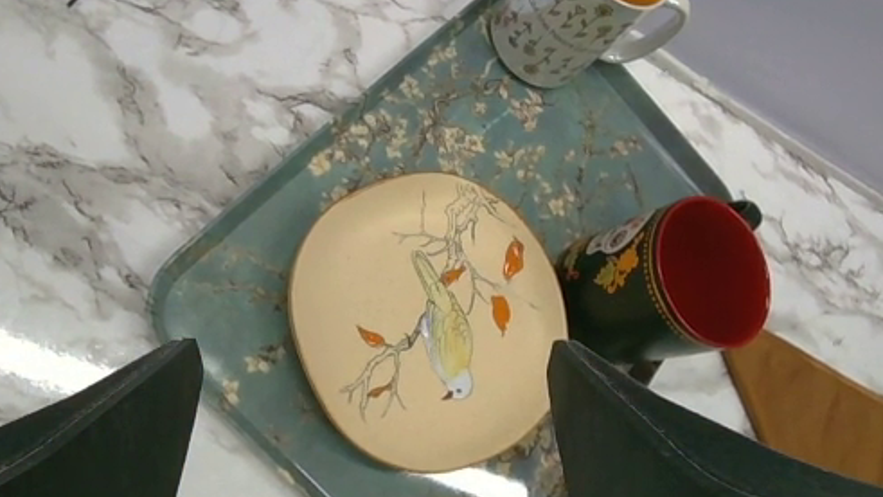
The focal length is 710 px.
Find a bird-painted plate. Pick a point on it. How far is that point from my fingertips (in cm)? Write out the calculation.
Where the fingertips would meet: pixel (372, 358), depth ≈ 14.9 cm
Bird-painted plate: pixel (427, 314), depth ≈ 48.4 cm
Ahead = object depth - fingertip depth = 48.4 - 14.9 = 33.5 cm
Right of the fingertips ≈ 2.3 cm
Down from the fingertips ≈ 1.2 cm
Total distance = √(ahead² + right² + down²) = √(33.5² + 2.3² + 1.2²) = 33.6 cm
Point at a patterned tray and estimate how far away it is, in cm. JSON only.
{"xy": [583, 153], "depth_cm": 59.2}
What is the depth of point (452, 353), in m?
0.484
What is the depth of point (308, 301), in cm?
44.3
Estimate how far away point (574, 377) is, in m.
0.133
